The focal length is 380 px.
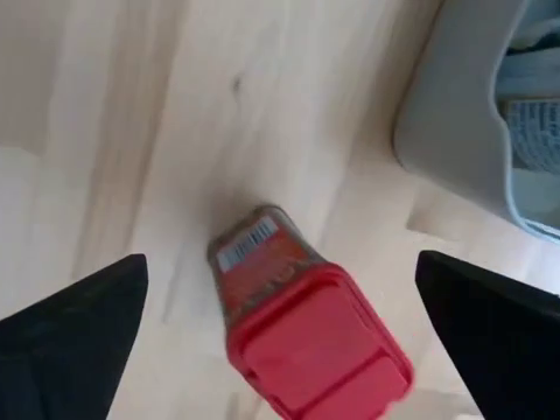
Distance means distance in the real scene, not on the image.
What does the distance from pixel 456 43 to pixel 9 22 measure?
182 millimetres

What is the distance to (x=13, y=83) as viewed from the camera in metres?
0.148

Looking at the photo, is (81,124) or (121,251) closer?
(81,124)

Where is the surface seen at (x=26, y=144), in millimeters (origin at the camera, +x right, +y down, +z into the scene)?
(-111, -29, 155)

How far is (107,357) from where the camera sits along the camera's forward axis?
0.268ft

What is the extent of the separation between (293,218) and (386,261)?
0.203 feet

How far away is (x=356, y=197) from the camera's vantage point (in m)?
0.203

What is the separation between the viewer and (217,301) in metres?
0.200

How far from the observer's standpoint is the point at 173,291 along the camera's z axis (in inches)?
7.55

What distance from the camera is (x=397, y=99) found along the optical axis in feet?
0.637

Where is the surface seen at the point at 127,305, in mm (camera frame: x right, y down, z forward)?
(-38, 24, 92)

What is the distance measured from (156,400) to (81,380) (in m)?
0.159

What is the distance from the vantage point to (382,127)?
0.196 meters

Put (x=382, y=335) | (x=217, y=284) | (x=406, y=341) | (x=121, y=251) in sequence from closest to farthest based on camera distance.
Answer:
1. (x=382, y=335)
2. (x=217, y=284)
3. (x=121, y=251)
4. (x=406, y=341)

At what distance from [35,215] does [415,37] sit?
198mm

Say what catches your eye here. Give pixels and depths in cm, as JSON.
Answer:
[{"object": "small red boxy container", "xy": [303, 321], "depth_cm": 12.0}]

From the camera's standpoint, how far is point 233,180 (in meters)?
0.183

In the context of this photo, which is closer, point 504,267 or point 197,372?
point 197,372
